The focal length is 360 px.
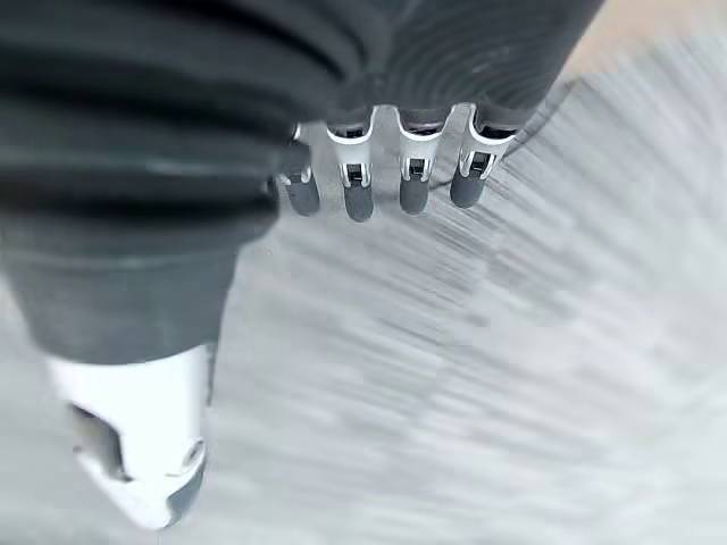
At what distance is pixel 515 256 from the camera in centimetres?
77.2

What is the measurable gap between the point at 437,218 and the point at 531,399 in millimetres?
570

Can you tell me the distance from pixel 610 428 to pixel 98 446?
1344 mm

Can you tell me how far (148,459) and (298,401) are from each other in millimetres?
595

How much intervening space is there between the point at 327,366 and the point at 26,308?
680 mm

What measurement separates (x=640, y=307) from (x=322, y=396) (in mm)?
864

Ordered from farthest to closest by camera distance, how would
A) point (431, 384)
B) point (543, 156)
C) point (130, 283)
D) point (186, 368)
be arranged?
point (431, 384) → point (543, 156) → point (186, 368) → point (130, 283)

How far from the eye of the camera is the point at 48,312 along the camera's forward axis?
2.50 inches

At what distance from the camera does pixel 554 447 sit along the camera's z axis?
1027mm

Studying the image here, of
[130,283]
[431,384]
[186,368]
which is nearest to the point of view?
[130,283]

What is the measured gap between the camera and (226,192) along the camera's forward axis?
0.199ft

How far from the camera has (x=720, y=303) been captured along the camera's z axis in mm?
1047

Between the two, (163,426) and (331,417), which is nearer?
(163,426)

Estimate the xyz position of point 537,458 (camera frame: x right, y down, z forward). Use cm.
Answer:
(54.5, 47.8, 101.8)

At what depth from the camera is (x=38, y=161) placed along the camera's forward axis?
0.047m

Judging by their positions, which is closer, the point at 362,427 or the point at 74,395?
the point at 74,395

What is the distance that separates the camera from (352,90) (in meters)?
0.072

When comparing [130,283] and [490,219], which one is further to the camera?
[490,219]

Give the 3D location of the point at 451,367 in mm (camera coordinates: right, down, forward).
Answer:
(242, 178, 819)

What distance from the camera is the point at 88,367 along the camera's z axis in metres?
0.075

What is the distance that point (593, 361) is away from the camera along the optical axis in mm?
955

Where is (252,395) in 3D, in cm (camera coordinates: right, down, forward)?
(-18.0, 20.7, 69.9)

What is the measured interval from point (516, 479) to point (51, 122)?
1.245 metres
